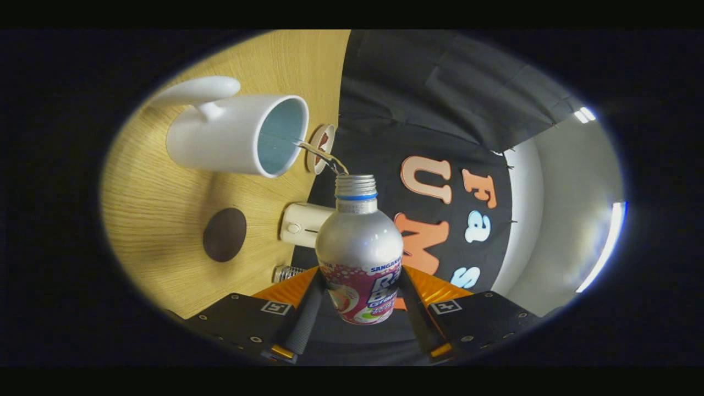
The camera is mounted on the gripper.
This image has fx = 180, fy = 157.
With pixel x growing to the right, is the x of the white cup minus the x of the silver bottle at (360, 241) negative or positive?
negative
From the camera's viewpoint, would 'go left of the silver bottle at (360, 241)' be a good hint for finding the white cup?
yes
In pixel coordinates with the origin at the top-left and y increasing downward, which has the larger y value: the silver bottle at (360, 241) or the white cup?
the silver bottle
